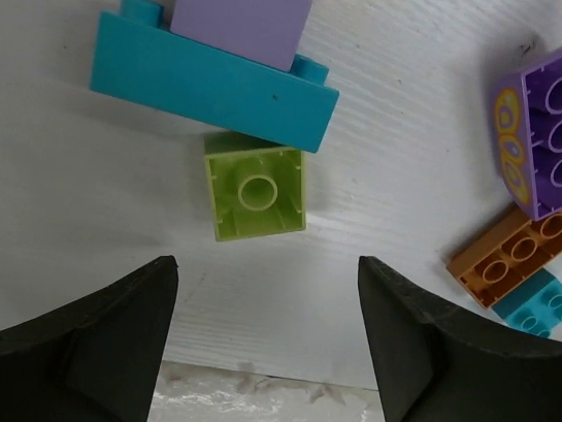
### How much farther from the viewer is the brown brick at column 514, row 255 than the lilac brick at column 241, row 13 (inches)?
Approximately 3.5 inches

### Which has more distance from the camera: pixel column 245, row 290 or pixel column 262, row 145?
Pixel column 245, row 290

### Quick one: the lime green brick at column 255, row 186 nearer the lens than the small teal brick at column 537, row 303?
Yes

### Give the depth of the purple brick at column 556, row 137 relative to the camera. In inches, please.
Approximately 5.9 inches

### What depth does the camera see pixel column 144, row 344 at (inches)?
Approximately 4.6 inches

